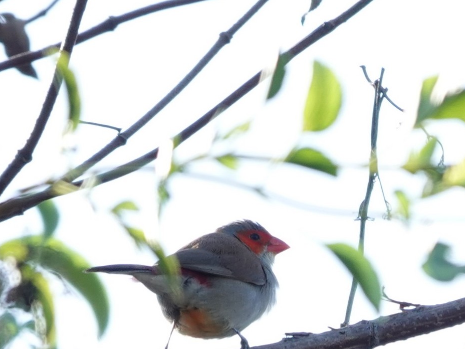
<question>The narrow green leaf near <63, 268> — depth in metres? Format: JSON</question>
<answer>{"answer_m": 0.511}</answer>
